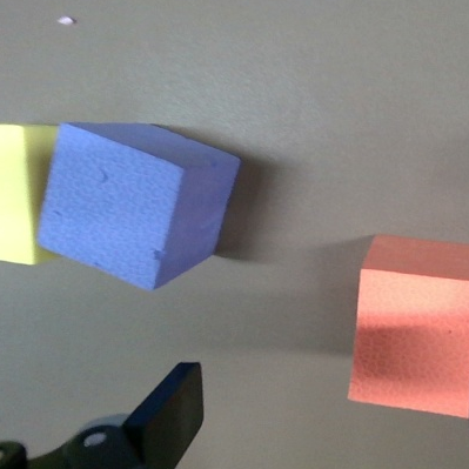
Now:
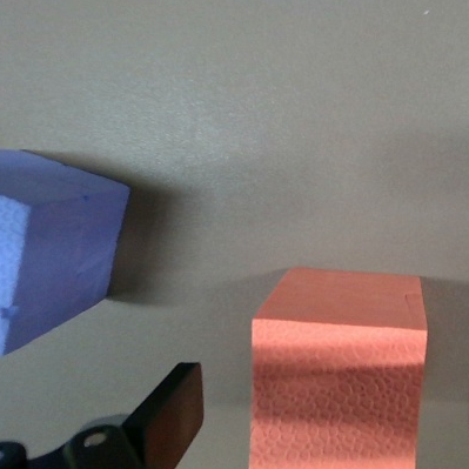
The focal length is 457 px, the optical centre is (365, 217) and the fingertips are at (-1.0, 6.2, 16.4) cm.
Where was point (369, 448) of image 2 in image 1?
[453, 382]
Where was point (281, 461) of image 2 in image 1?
[376, 389]
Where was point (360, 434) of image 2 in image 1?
[446, 370]
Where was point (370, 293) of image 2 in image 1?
[451, 257]
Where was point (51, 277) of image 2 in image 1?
[185, 230]
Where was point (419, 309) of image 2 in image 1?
out of view
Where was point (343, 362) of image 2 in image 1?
[434, 308]
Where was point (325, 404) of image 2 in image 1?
[417, 343]
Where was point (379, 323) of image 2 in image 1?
[466, 278]
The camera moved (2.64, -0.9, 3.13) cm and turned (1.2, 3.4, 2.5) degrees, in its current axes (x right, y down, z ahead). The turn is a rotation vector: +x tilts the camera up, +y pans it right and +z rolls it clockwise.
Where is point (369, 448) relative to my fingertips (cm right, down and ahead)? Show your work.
In image 1: (453, 382)
Lens distortion: small
With the camera's turn undone = (453, 382) rotated by (-1.2, -3.4, -2.5) degrees = (433, 388)
Disparity in x = 433 - 369 = 64 px
Pixels from centre = 433 - 365 = 68 px
Depth = (focal length * move right - pixels from centre * move ahead) / disparity = (457 * 2.64 - 68 * 3.13) / 64 = (1206.48 - 212.84) / 64 = 993.64 / 64 = 15.5 cm
Right of the camera = (x - centre x) * depth / focal length = (369 - 365) * 15.5 / 457 = 0.1 cm
Down from the camera = (y - centre y) * depth / focal length = (448 - 217) * 15.5 / 457 = 7.8 cm
From the fingertips = (right, down, depth) - fingertips = (0.1, 7.8, 15.5) - (-1.0, 6.2, 16.4) = (1.1, 1.6, -0.9) cm
Would closing now pinch that exact spot? maybe
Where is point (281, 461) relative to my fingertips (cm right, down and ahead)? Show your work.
In image 1: (376, 389)
Lens distortion: small
With the camera's turn undone = (376, 389) rotated by (-1.2, -3.4, -2.5) degrees = (357, 400)
Disparity in x = 357 - 281 = 76 px
Pixels from centre = 357 - 365 = -8 px
Depth = (focal length * move right - pixels from centre * move ahead) / disparity = (457 * 2.64 - (-8) * 3.13) / 76 = (1206.48 - (-25.04)) / 76 = 1231.52 / 76 = 16.2 cm
Right of the camera = (x - centre x) * depth / focal length = (281 - 365) * 16.2 / 457 = -3.0 cm
Down from the camera = (y - centre y) * depth / focal length = (461 - 217) * 16.2 / 457 = 8.6 cm
From the fingertips = (right, down, depth) - fingertips = (-3.0, 8.6, 16.2) - (-1.0, 6.2, 16.4) = (-2.0, 2.4, -0.2) cm
Would closing now pinch that exact spot? no
